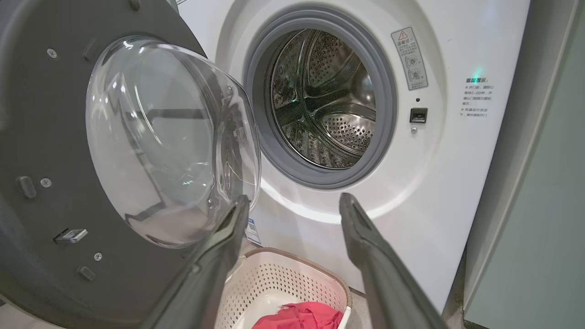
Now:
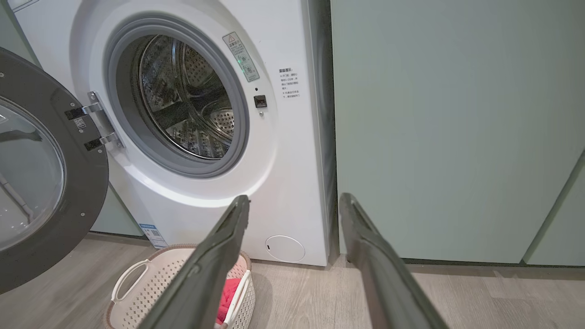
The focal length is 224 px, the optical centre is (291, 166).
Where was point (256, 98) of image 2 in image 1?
[413, 110]
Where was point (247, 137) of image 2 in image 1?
[384, 153]
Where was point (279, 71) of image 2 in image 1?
[467, 81]
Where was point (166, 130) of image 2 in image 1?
[283, 129]
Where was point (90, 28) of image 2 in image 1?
[243, 20]
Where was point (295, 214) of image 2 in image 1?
[419, 257]
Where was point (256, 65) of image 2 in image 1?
[427, 70]
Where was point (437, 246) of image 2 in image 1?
out of view
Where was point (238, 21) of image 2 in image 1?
[426, 13]
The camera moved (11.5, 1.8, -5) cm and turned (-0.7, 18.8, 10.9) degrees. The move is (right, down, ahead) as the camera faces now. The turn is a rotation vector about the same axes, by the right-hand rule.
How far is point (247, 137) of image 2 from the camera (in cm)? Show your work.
Same point in image 1: (384, 153)
Lens distortion: small
Corrected for the turn = (384, 153) rotated by (0.7, -18.8, -10.9) degrees = (302, 142)
Disparity in x = 302 - 247 = 55 px
Pixels from centre = 302 - 291 = 11 px
Depth = (focal length · move right - pixels from centre · move ahead) / disparity = (224 · 11.5 - 11 · (-5)) / 55 = (2576 - (-55)) / 55 = 2631 / 55 = 47.8 cm
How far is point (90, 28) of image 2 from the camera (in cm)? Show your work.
Same point in image 1: (243, 20)
Lens distortion: too large to triangulate
Estimated depth ≈ 40.9 cm
